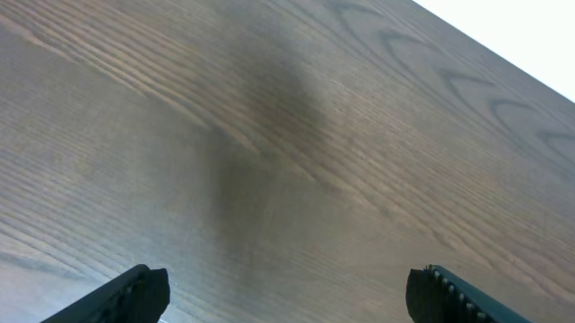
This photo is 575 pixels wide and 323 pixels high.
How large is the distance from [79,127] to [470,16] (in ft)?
1.832

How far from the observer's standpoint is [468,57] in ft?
1.711

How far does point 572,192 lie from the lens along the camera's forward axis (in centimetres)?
50.8

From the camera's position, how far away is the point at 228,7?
416 mm

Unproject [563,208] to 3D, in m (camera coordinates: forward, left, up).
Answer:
(0.492, -0.419, -0.072)

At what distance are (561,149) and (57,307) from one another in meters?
0.702

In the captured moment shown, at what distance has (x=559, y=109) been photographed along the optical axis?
1.816 ft

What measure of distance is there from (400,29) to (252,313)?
437mm

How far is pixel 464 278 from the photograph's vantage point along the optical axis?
40.7 cm

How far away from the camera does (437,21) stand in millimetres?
523

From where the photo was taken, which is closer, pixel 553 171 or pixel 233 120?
pixel 233 120

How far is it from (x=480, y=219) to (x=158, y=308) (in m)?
0.453

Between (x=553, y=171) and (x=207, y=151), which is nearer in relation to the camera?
(x=207, y=151)

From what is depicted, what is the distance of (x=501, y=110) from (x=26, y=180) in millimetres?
617

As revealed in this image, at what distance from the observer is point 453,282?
8.1 cm

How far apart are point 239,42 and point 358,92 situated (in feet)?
0.542

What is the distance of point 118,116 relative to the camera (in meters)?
0.341

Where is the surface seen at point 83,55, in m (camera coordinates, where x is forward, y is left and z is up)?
(0.347, 0.214, 0.112)

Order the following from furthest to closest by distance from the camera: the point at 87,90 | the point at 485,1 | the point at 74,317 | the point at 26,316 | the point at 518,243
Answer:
the point at 485,1, the point at 518,243, the point at 87,90, the point at 26,316, the point at 74,317

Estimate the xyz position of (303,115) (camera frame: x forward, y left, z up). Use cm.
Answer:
(40.4, -1.9, 5.6)

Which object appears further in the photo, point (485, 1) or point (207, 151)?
point (485, 1)

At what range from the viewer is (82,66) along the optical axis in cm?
34.4

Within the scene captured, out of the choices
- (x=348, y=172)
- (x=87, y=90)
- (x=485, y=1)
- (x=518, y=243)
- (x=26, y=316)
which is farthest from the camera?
(x=485, y=1)
